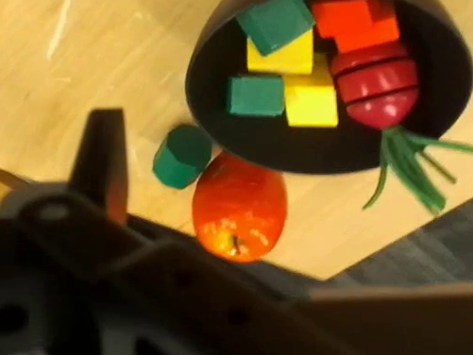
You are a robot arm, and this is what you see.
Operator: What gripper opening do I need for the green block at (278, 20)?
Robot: 4 centimetres
